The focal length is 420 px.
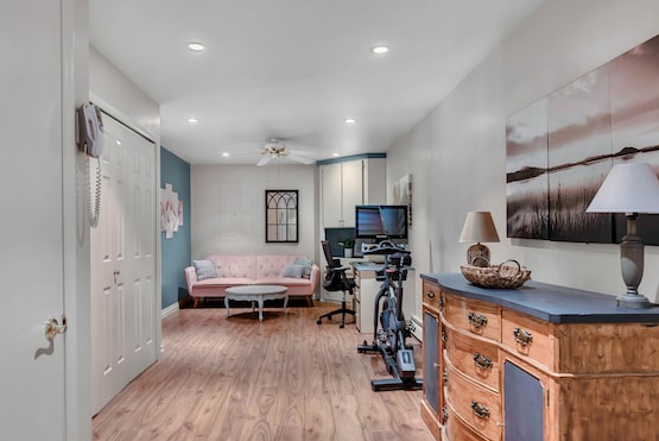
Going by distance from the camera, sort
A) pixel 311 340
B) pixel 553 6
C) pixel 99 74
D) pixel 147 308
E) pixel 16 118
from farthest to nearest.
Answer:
1. pixel 311 340
2. pixel 147 308
3. pixel 99 74
4. pixel 553 6
5. pixel 16 118

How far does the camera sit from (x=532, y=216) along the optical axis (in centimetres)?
243

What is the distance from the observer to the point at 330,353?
4383mm

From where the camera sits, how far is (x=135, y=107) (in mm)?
3592

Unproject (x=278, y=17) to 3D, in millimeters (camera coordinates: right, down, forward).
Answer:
(-305, -1202, 2489)

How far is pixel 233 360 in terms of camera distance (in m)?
4.12

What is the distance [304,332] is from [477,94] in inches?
136

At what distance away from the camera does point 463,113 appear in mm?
3582

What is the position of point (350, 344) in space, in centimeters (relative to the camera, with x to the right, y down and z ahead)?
(24, 142, 476)

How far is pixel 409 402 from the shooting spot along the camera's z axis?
3161mm

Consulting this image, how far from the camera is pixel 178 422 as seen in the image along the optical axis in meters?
2.77

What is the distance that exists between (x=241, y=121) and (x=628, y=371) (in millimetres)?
4299

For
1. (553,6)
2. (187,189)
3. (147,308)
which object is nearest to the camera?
(553,6)

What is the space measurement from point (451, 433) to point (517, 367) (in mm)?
736

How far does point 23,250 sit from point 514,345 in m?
1.82

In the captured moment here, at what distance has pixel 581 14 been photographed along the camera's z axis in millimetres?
2073

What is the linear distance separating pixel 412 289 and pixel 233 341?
230cm

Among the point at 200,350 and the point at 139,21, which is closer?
the point at 139,21

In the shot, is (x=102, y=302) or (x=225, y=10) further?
(x=102, y=302)

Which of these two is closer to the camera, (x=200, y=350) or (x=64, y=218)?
(x=64, y=218)

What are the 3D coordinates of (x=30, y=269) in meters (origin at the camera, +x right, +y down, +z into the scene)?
(-1.01, 0.17, 1.37)

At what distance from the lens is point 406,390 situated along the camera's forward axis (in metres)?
3.39

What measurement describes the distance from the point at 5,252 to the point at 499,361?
6.18ft
